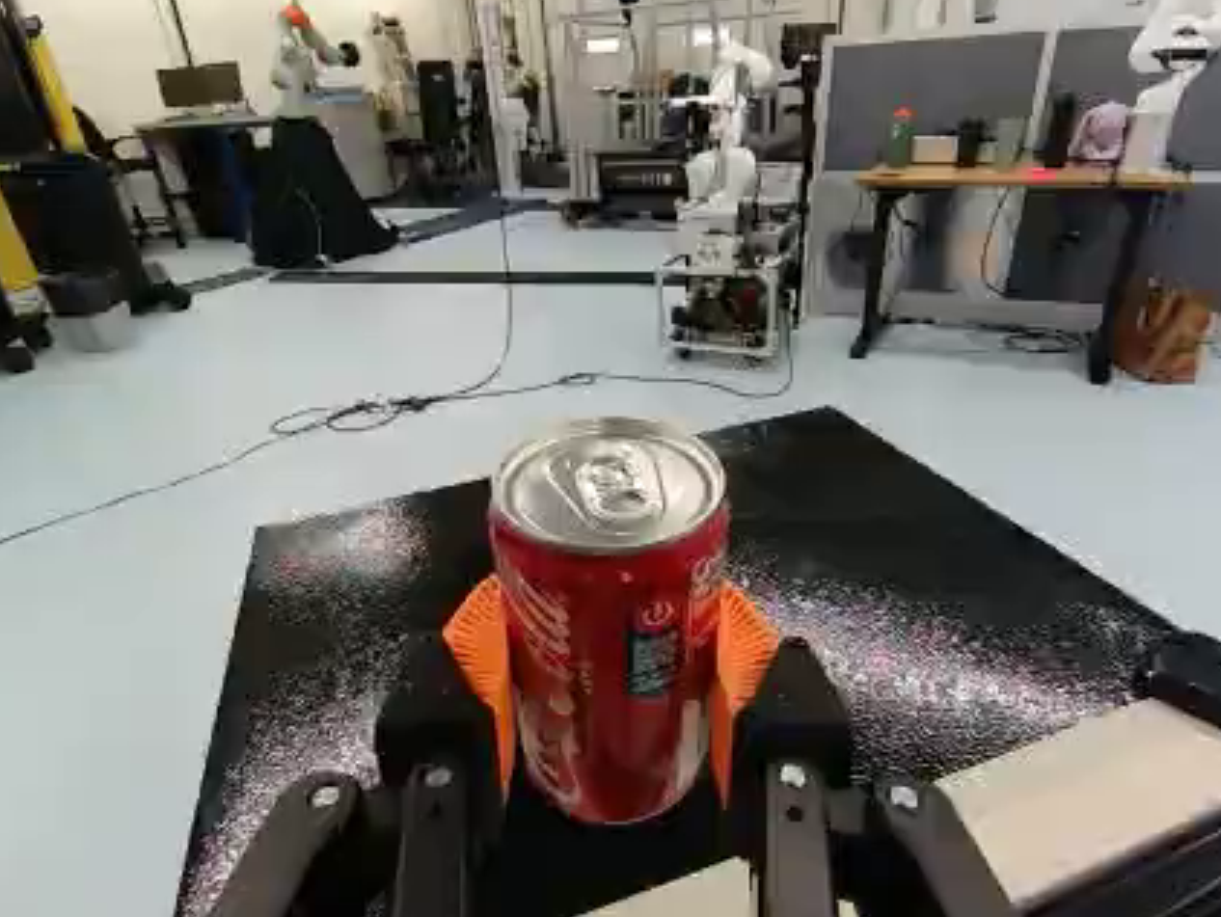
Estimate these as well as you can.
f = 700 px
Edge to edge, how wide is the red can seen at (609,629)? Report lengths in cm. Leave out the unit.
5.1
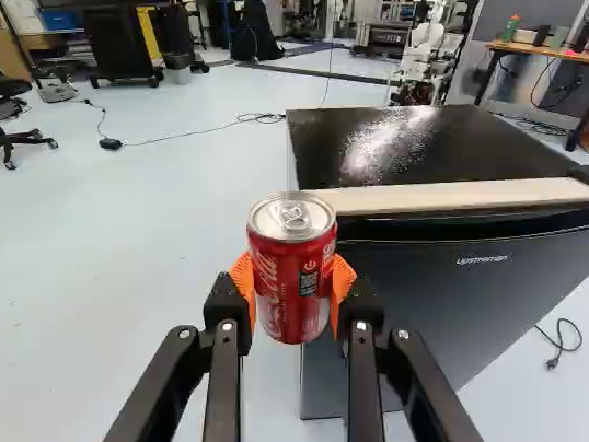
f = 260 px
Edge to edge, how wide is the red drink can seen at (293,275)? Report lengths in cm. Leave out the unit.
5.2
